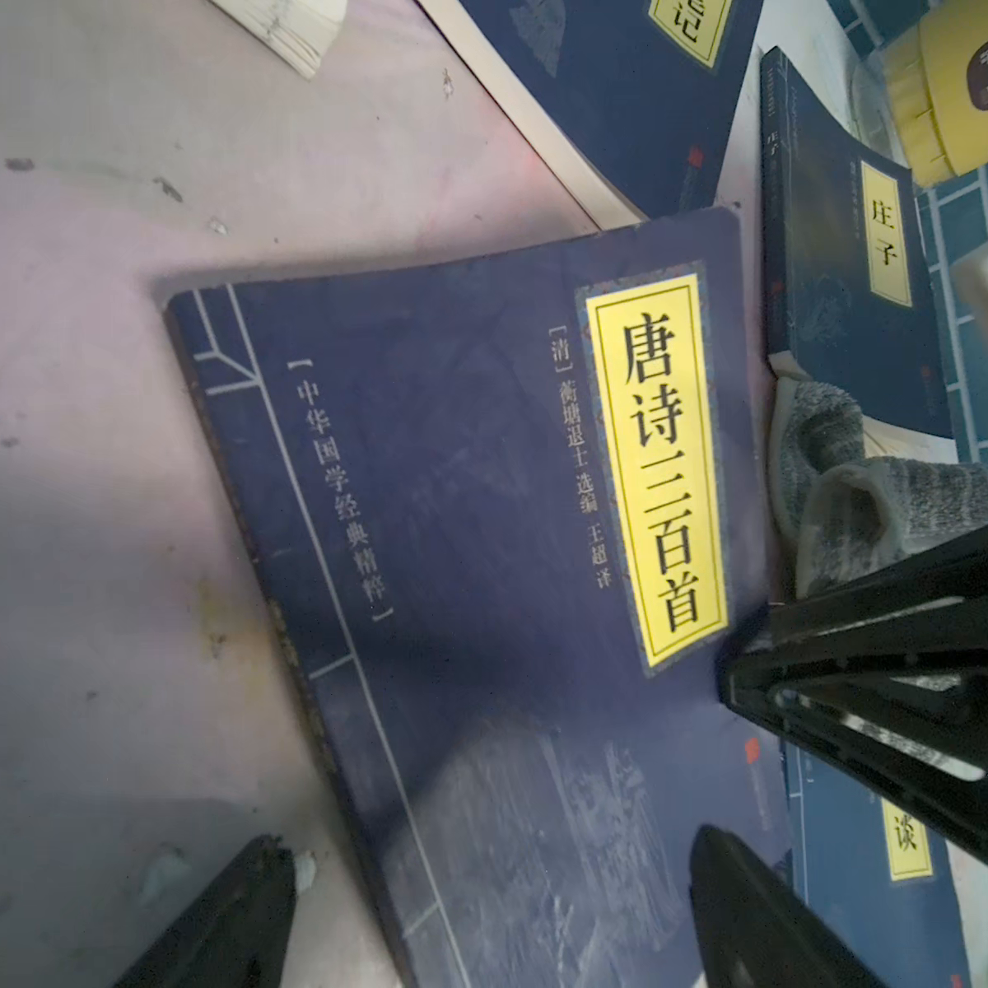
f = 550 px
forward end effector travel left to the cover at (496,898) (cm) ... 1.1
